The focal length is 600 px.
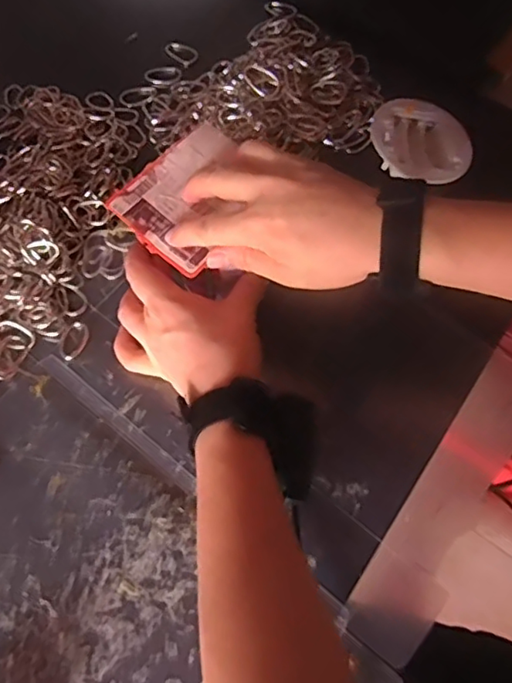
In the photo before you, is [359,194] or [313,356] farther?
[313,356]

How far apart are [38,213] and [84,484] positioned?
0.21 metres

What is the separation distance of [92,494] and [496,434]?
0.85m

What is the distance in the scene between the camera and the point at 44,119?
0.50 metres

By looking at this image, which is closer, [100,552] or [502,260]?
[502,260]

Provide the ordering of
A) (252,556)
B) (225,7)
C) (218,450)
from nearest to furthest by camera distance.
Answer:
(252,556), (218,450), (225,7)

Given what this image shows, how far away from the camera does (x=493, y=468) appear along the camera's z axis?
107.1cm

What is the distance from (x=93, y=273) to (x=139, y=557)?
0.21m

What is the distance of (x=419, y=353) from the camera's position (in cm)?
50.6

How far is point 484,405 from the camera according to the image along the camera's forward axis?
1.05m

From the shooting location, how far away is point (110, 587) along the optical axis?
14.82 inches

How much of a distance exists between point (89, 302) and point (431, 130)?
32.6 cm

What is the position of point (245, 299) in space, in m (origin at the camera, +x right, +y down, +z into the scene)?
(-0.007, -0.027, 0.385)

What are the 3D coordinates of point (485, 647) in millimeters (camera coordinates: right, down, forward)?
(197, 263, 527)

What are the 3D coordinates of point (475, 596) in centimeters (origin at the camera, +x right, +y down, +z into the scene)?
(38.4, 44.6, 106.9)

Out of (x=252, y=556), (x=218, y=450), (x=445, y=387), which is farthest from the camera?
(x=445, y=387)

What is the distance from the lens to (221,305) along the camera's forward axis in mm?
380

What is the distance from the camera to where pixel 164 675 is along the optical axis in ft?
1.18

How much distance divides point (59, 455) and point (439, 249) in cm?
27.7

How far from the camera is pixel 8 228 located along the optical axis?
1.443ft

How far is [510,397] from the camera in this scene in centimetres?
103.1

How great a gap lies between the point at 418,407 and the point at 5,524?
1.060 ft

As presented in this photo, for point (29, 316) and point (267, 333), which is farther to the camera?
point (267, 333)
